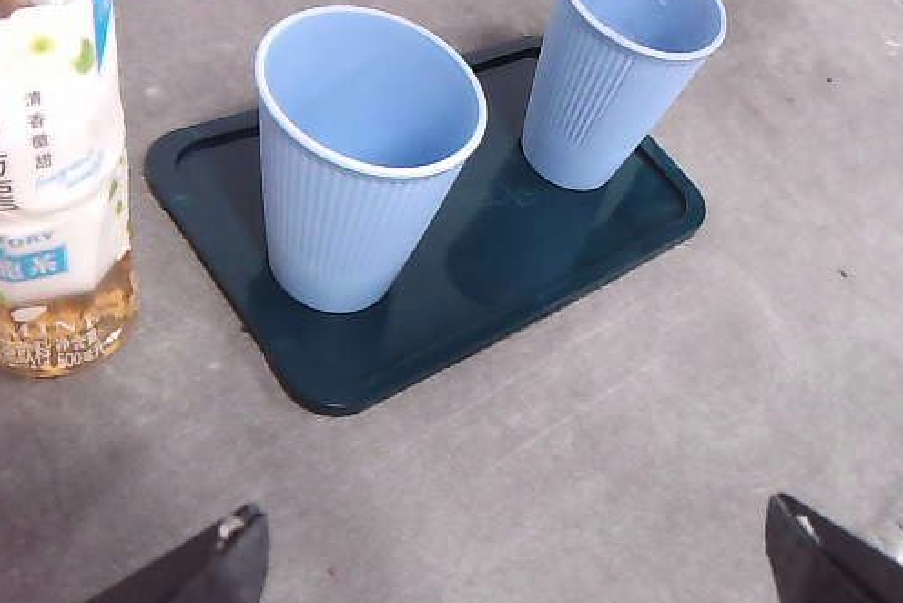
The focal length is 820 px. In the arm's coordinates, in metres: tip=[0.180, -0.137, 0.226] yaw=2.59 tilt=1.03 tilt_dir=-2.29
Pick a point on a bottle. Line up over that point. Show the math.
Bottle: pixel (26, 164)
Where the gripper would land: below the picture
Error right in the picture ≈ -0.120 m
Error up in the picture ≈ 0.123 m
Picture right, in the arm's axes = (cos(yaw), sin(yaw)) = (cos(2.59), sin(2.59)) = (-0.852, 0.524)
Picture up, in the arm's axes = (-sin(yaw), cos(yaw)) = (-0.524, -0.852)
Move = error right × picture right + error up × picture up = -0.120 × (-0.852, 0.524) + 0.123 × (-0.524, -0.852) = (0.038, -0.168) m
Target = tip + move = (0.180, -0.137) + (0.038, -0.168) = (0.218, -0.305) m
Distance to move = √(0.038² + (-0.168)²) = 0.172 m
Lined up before moving (within 0.02 m)? 0.172 ≥ 0.02, so no
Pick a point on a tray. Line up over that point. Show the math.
Tray: pixel (516, 246)
Where the gripper would land: below the picture
Error right in the picture ≈ 0.051 m
Error up in the picture ≈ 0.240 m
Picture right, in the arm's axes = (cos(yaw), sin(yaw)) = (cos(2.59), sin(2.59)) = (-0.852, 0.524)
Picture up, in the arm's axes = (-sin(yaw), cos(yaw)) = (-0.524, -0.852)
Move = error right × picture right + error up × picture up = 0.051 × (-0.852, 0.524) + 0.240 × (-0.524, -0.852) = (-0.169, -0.178) m
Target = tip + move = (0.180, -0.137) + (-0.169, -0.178) = (0.011, -0.315) m
Distance to move = √((-0.169)² + (-0.178)²) = 0.245 m
Lined up before moving (within 0.02 m)? 0.245 ≥ 0.02, so no
